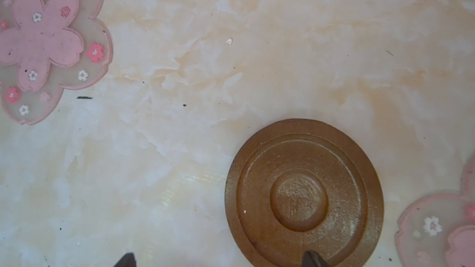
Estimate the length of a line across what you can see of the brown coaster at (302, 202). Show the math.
True size ≈ 11.0 cm
Edges: (226, 215), (380, 187)
Size in the image = √((380 - 226)² + (215 - 187)²) = 157 px
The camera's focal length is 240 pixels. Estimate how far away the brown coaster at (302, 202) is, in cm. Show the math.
Depth = focal length · true size / size in the image = 240 · 11.0 / 157 = 16.8 cm
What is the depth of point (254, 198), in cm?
17.9
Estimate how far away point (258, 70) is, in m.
0.200
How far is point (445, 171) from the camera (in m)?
0.171
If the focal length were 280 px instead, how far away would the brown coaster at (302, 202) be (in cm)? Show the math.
Depth = focal length · true size / size in the image = 280 · 11.0 / 157 = 19.6 cm
